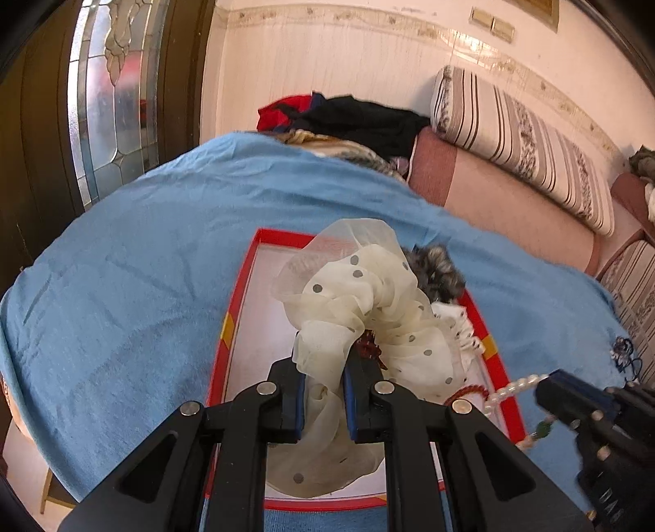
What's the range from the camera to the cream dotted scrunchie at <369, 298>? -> 10.6 centimetres.
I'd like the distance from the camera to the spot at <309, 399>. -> 8.4 centimetres.
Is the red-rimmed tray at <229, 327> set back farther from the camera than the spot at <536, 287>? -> Nope.
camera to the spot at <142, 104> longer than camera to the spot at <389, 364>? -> Yep.
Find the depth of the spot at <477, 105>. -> 45.3 centimetres.
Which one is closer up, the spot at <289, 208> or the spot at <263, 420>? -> The spot at <263, 420>.
